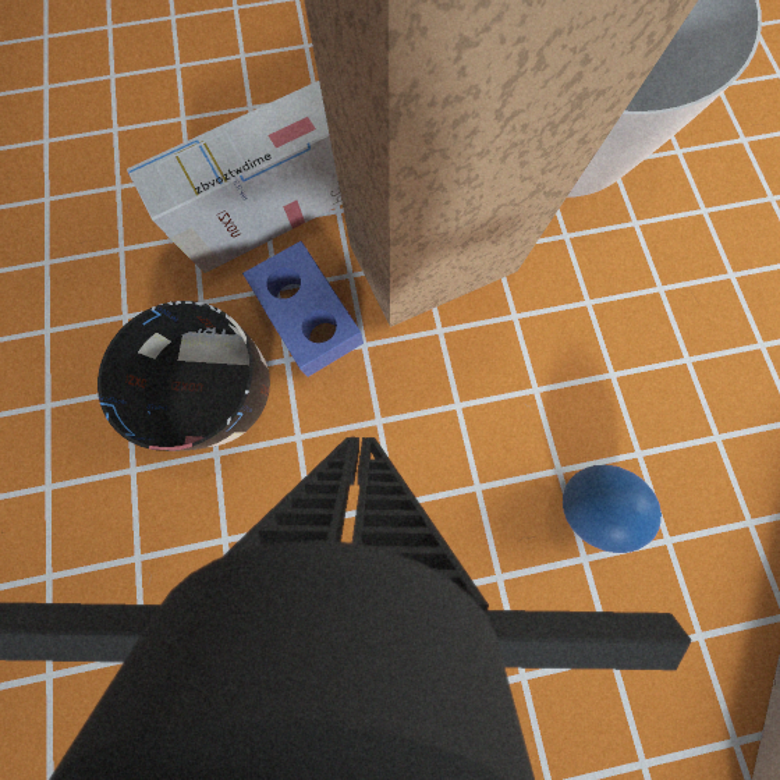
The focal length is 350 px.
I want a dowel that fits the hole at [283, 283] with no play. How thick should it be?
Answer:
19 mm
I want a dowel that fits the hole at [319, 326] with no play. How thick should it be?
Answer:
19 mm
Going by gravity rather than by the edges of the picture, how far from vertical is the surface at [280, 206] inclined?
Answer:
0 degrees
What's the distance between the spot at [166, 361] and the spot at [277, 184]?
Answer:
114 mm
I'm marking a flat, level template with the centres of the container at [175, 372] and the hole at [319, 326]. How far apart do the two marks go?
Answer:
71 mm
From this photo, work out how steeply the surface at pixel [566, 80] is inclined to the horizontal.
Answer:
90 degrees
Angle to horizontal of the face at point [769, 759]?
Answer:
90 degrees
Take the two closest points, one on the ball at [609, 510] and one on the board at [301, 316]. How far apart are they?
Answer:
130 mm
